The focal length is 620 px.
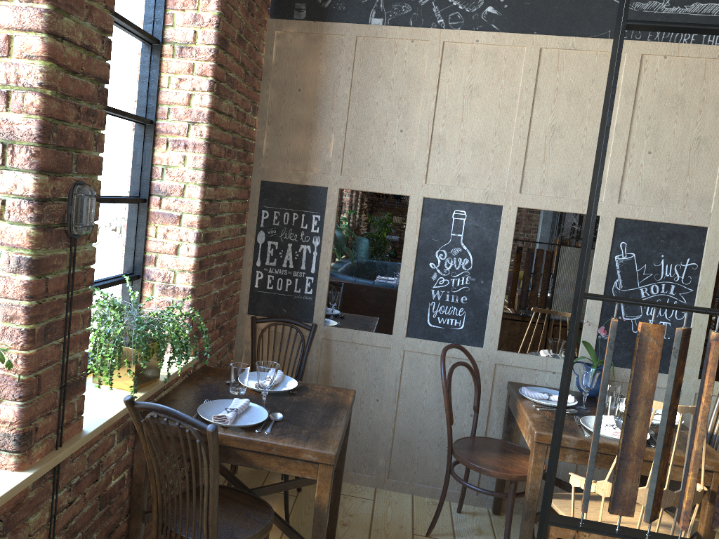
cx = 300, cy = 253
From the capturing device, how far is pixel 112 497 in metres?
2.16

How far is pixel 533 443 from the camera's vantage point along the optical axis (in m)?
2.59

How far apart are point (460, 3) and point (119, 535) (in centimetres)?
293

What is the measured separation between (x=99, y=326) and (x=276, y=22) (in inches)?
77.0

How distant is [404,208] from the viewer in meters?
3.34

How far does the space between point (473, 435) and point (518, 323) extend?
0.63m

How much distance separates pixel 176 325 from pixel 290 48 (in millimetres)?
1719

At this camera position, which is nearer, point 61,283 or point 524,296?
point 61,283

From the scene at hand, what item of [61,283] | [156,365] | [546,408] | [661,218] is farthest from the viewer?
[661,218]

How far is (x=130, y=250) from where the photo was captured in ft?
8.94

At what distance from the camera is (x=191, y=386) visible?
2.67m

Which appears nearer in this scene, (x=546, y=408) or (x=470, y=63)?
(x=546, y=408)

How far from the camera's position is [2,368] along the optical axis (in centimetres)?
156

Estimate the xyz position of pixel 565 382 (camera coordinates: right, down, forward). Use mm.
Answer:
(670, 327, 1562)

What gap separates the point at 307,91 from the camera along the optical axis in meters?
3.38

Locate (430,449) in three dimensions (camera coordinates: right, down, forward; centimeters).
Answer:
(72, 108, 341)

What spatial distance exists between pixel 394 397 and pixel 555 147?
1577mm

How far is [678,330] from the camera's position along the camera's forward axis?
1507mm

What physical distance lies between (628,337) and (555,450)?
192 centimetres

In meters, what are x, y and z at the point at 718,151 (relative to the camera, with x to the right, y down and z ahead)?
(2.06, -0.50, 3.05)

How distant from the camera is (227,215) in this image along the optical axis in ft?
10.2

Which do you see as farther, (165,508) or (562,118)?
(562,118)

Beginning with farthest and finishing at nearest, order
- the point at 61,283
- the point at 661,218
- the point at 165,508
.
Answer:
the point at 661,218 > the point at 165,508 > the point at 61,283
